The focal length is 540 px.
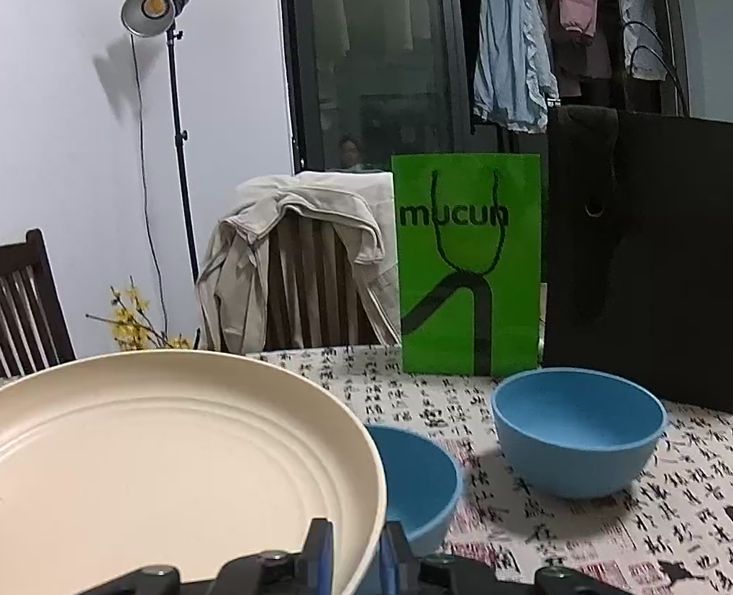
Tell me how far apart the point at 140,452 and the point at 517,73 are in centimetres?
273.0

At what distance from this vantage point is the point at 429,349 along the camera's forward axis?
0.68 meters

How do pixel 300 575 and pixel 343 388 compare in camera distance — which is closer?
pixel 300 575

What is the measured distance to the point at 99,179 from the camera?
163.9cm

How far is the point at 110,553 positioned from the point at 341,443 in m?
0.09

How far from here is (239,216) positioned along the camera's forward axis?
1338 mm

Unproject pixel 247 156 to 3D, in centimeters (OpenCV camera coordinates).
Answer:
(-43.6, -54.0, 192.6)

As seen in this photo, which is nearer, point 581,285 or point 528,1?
point 581,285

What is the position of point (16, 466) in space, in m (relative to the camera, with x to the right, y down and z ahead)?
(-0.147, 0.063, 0.180)

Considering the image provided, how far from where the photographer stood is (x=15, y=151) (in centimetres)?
116.2

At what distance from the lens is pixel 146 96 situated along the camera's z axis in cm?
173.2

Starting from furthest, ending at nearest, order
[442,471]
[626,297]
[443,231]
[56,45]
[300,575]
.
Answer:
[56,45]
[443,231]
[626,297]
[442,471]
[300,575]

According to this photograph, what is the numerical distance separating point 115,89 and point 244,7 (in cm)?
57.2

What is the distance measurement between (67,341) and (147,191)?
29.14 inches

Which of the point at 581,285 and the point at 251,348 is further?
the point at 251,348

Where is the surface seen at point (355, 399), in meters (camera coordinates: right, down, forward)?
(-0.013, 0.119, 0.618)

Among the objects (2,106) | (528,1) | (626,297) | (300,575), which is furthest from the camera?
(528,1)

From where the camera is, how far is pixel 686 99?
2.02 metres

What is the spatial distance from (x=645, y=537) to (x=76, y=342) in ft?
5.02

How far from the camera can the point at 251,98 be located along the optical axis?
190.0 cm

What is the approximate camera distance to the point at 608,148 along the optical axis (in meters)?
0.54

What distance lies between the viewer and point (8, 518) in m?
0.16

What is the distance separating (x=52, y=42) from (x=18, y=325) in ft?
2.98
